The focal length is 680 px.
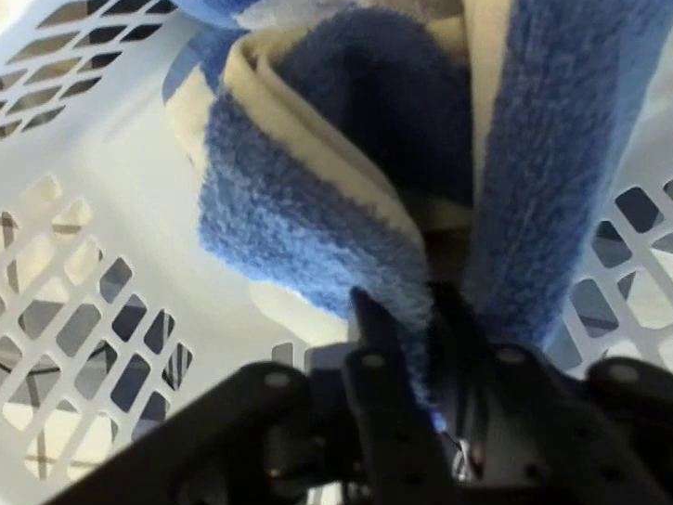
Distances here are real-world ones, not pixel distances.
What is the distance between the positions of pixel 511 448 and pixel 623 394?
23 mm

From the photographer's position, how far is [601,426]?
10.2cm

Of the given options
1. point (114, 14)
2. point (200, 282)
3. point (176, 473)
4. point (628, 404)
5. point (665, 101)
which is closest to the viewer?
point (176, 473)

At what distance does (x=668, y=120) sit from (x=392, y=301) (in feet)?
1.318

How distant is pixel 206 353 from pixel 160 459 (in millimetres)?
536

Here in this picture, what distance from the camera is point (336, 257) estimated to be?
15.5cm

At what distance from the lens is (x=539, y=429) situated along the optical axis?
10.2 centimetres

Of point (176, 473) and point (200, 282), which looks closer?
point (176, 473)

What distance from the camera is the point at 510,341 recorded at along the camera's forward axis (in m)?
0.161

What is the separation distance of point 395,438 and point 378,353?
0.033 meters

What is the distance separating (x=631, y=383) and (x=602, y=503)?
0.041 metres

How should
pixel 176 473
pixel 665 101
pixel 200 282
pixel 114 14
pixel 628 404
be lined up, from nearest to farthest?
pixel 176 473, pixel 628 404, pixel 114 14, pixel 665 101, pixel 200 282

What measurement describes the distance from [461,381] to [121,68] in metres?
0.426

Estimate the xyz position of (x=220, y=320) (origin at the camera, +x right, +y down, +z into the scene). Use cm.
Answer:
(-10.8, 6.3, 62.5)

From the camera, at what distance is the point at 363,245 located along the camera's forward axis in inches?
5.99

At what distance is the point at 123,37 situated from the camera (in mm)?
455

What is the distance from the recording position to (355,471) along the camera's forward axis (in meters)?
0.116

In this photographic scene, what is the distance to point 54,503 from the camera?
0.286 ft

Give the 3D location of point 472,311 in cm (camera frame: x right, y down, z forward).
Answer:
(3.1, 1.3, 15.9)

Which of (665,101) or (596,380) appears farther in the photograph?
(665,101)

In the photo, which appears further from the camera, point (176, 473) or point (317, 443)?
point (317, 443)

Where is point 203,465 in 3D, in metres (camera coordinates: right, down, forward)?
(-0.019, 0.030, 0.096)

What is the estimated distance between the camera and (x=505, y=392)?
0.119 meters
